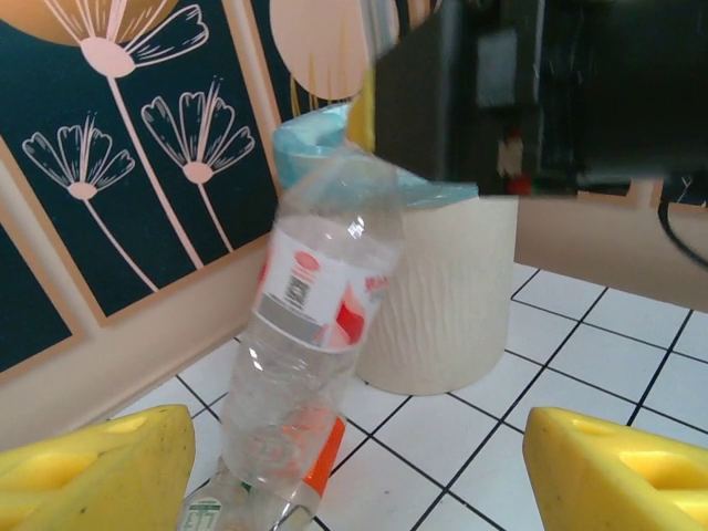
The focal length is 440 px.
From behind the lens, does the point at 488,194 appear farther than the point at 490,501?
No

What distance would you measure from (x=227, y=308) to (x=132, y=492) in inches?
26.02

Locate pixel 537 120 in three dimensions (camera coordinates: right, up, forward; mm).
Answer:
(49, 39, 115)

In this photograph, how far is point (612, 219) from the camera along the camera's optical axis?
25.15 inches

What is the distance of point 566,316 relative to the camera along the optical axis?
0.584m

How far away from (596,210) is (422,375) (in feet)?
1.274

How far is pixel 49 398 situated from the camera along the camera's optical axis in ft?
1.835

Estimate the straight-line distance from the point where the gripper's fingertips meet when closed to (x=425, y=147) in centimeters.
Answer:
9.4

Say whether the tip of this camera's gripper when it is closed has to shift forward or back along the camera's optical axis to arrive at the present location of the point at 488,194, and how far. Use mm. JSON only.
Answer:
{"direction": "forward", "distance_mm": 42}

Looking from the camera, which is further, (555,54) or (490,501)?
(490,501)

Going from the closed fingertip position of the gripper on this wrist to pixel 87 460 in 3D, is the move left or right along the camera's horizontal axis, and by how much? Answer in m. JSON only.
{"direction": "left", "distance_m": 0.044}

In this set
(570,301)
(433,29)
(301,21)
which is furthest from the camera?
(301,21)

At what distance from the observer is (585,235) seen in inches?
26.65

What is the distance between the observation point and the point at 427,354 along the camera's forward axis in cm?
47.1

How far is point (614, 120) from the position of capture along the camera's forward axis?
0.396 ft

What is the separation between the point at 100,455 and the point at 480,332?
44.6 centimetres

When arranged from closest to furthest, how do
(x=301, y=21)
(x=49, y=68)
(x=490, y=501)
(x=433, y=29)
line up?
(x=433, y=29) → (x=490, y=501) → (x=49, y=68) → (x=301, y=21)

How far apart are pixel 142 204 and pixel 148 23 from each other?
22.2cm

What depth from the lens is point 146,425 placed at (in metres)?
0.080

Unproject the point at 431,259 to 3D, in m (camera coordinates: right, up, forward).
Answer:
(0.073, 0.008, 0.402)

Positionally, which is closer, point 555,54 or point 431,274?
point 555,54

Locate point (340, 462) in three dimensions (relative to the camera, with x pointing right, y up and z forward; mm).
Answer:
(-12, -204, 457)

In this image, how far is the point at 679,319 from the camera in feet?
1.776

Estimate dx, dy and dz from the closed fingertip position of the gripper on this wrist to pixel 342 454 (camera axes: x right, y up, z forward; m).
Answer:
(-0.012, -0.165, 0.372)

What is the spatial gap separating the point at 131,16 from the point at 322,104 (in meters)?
0.309

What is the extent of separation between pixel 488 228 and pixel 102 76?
0.475 metres

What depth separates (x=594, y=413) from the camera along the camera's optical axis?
1.479 feet
